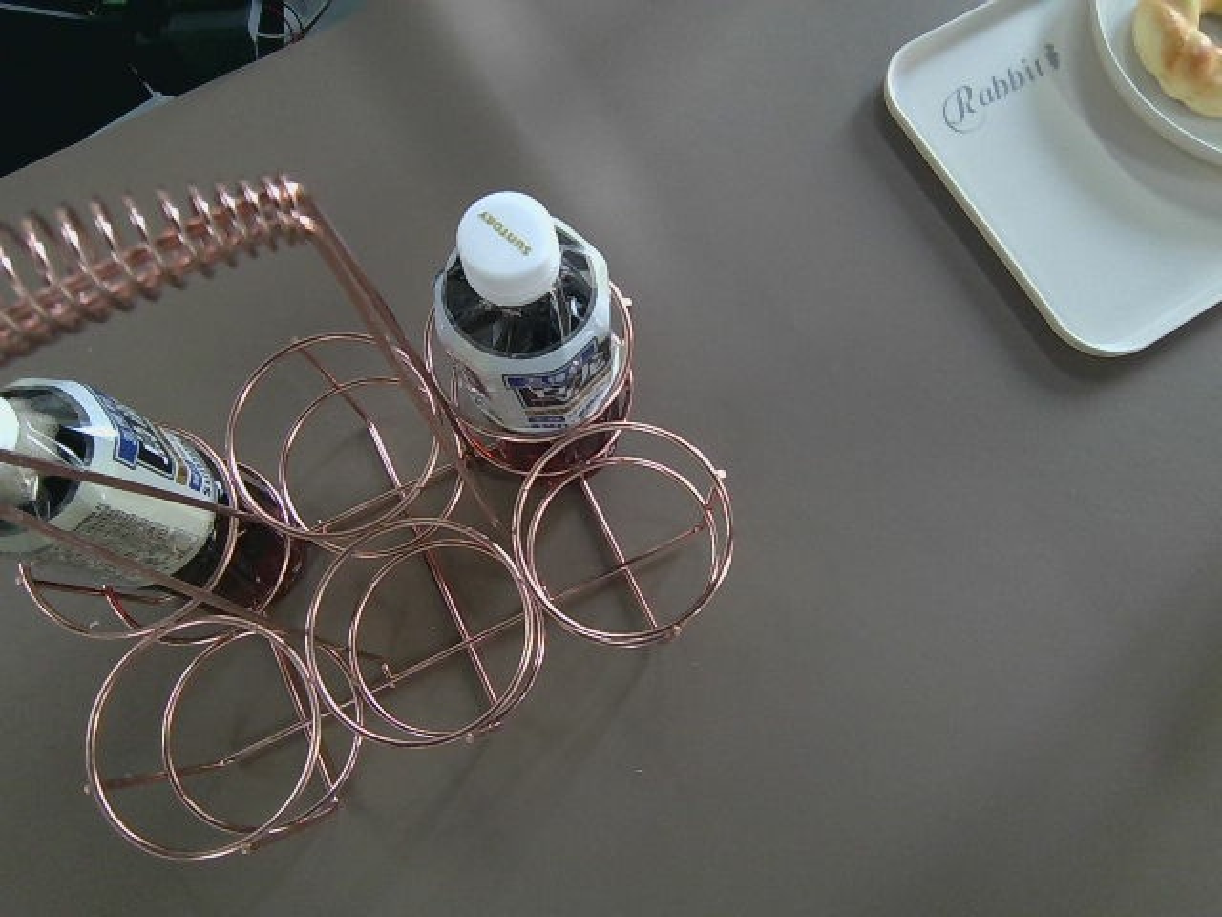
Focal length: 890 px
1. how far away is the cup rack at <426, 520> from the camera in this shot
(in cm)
Somewhere near 43.3 centimetres.
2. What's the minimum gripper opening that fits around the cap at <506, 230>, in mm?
Close to 30 millimetres.
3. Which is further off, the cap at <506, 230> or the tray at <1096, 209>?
The farther one is the tray.
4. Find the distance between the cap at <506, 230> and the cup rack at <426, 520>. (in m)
Close to 0.203 metres.
